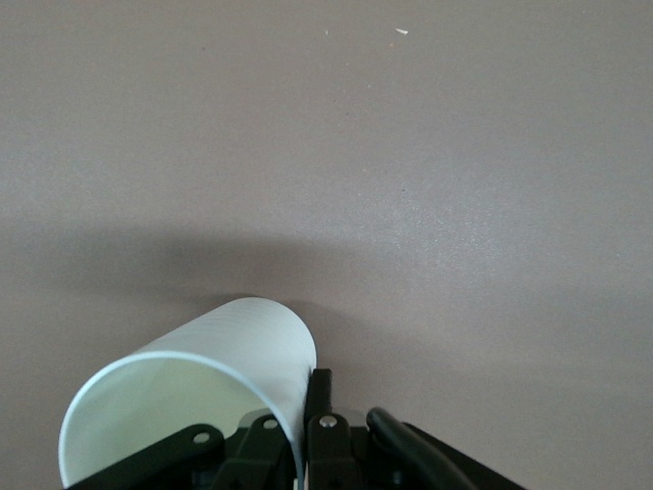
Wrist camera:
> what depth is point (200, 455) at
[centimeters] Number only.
10.4
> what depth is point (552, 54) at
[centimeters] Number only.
20.5
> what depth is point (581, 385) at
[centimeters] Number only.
20.5
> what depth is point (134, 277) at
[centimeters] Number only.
20.1
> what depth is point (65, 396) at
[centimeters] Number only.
20.0
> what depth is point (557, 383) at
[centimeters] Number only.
20.4
